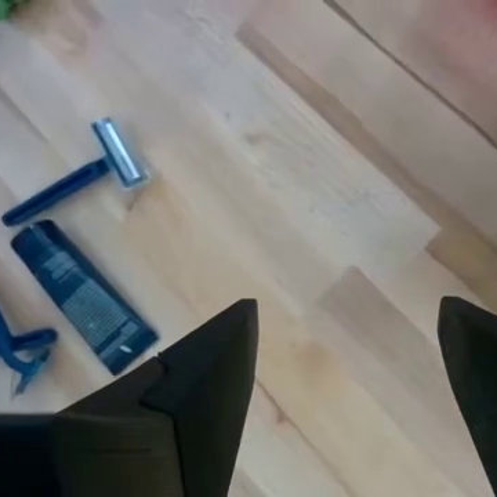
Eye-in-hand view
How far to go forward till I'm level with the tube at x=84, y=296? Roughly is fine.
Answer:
6 inches
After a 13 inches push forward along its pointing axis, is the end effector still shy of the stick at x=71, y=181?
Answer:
No
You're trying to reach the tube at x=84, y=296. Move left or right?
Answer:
Left
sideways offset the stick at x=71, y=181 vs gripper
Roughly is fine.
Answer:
6 inches left
